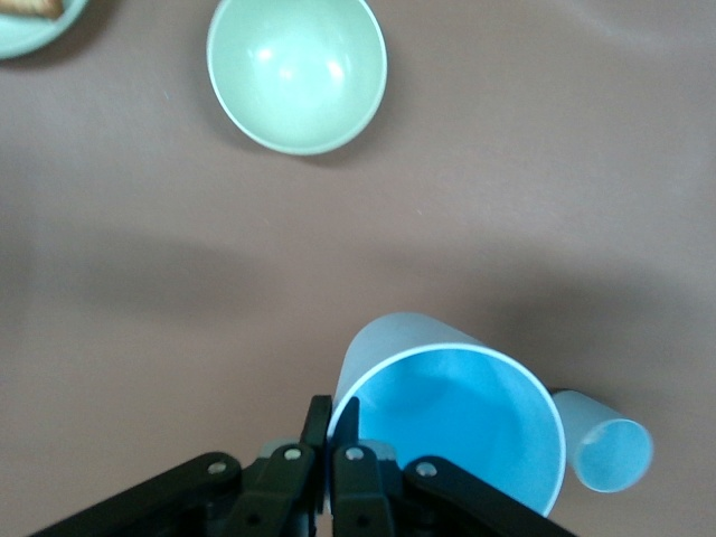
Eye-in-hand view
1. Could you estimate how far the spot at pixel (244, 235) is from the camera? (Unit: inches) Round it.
16 inches
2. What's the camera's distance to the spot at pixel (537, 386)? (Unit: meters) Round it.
0.15 meters
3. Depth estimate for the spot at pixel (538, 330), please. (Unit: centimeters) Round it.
46 centimeters
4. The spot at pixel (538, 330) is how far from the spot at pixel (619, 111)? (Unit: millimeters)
232 millimeters
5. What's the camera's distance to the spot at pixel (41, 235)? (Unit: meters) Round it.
0.38 meters
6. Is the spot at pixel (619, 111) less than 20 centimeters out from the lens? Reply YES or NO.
NO
